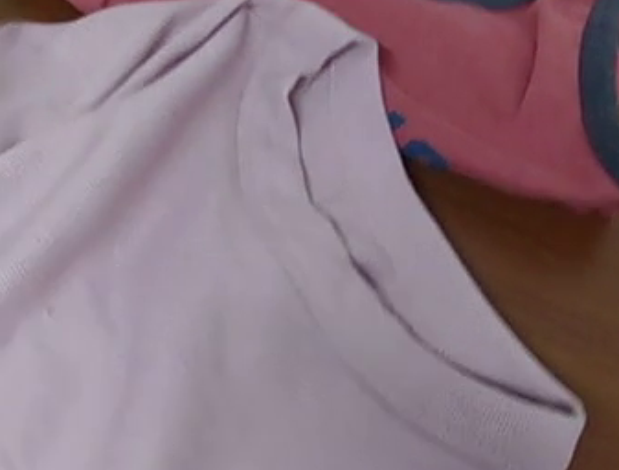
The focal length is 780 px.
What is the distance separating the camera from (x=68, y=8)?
1.102 ft

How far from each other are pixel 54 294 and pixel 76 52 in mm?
114

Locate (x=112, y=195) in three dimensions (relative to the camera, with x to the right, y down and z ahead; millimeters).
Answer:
(-76, -15, 291)

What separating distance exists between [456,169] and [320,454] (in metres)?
0.13

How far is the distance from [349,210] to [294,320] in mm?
51

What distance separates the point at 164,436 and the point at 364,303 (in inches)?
3.42

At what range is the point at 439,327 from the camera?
0.28 meters

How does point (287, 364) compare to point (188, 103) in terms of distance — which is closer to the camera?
point (287, 364)

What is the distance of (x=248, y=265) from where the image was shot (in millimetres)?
284

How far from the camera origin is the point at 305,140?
31.5cm

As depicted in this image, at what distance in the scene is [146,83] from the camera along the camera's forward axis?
0.32 metres

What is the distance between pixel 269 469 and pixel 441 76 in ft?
0.55

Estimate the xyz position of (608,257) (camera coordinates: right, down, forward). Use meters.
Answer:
(0.124, 0.009, 0.307)

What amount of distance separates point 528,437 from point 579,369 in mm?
37

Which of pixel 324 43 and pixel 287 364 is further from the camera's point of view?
pixel 324 43

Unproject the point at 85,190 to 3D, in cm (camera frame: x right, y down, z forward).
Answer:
(-8.7, -1.7, 29.0)

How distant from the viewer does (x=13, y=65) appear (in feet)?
1.04

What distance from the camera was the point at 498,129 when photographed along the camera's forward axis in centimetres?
30.0

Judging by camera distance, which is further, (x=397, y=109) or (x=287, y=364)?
(x=397, y=109)

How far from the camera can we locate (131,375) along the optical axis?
0.26 metres

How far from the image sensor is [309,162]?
31.0cm
